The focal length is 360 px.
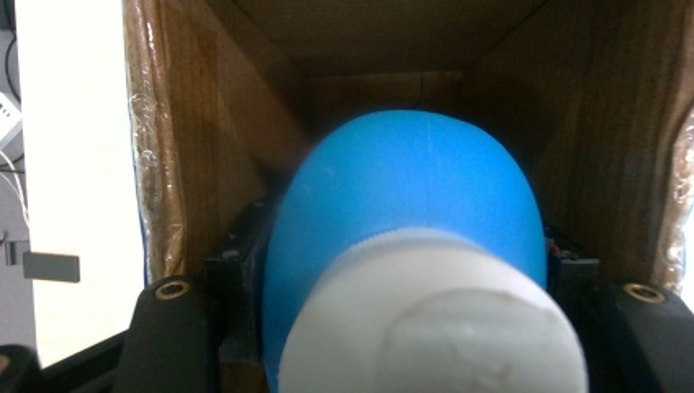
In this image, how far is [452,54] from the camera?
17.2cm

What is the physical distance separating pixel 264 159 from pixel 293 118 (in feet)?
0.169

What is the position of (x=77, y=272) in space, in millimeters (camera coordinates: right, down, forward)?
(-209, 58, 272)

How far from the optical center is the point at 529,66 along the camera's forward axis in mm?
117

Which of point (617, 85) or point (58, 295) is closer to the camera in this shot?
point (617, 85)

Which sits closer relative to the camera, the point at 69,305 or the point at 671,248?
the point at 671,248

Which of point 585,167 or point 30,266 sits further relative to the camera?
point 30,266

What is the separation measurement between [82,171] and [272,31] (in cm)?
22.4

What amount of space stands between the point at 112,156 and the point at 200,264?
23.9 centimetres

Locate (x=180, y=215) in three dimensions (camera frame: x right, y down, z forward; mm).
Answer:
(-34, 4, 72)

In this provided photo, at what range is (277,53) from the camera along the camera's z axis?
14.2 cm

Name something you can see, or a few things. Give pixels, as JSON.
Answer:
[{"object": "blue bottle", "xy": [410, 189]}, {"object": "white cap", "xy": [446, 326]}]

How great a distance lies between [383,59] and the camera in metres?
0.178

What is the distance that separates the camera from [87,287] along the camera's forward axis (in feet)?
0.900

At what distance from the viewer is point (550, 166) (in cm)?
9.9

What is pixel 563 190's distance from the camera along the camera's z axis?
0.089 m

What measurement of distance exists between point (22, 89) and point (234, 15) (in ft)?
0.864

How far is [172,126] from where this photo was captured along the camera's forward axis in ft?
0.227
